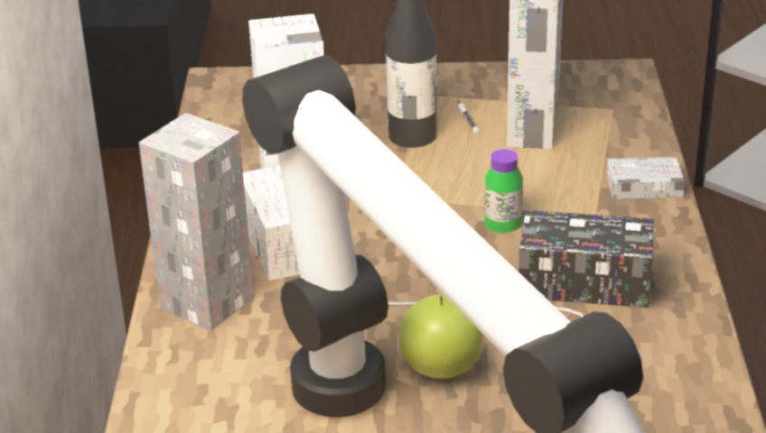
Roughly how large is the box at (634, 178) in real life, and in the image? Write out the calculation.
True size ≈ 8.5 cm
Endpoints: (608, 179), (682, 177)
Size in pixels = sqrt((682 - 608)^2 + (179 - 177)^2) = 74 px
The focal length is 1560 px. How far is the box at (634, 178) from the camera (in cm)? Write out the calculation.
Depth = focal length * true size / size in pixels = 1560 * 8.5 / 74 = 179.2 cm
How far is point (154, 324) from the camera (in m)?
1.613
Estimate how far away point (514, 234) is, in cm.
173.7
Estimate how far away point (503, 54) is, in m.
3.630
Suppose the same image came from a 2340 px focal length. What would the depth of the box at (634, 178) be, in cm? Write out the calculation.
Depth = focal length * true size / size in pixels = 2340 * 8.5 / 74 = 268.8 cm
